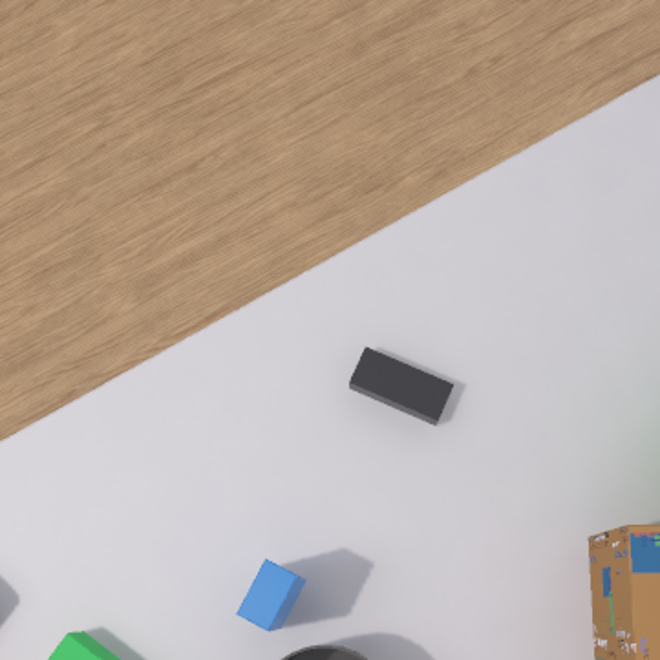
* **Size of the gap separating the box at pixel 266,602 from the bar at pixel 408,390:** 123mm
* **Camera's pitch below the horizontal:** 75 deg
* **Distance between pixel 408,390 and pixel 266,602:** 174mm
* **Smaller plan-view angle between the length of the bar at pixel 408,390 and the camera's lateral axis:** 24 deg
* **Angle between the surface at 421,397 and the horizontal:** 0 deg
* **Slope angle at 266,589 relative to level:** 0 deg
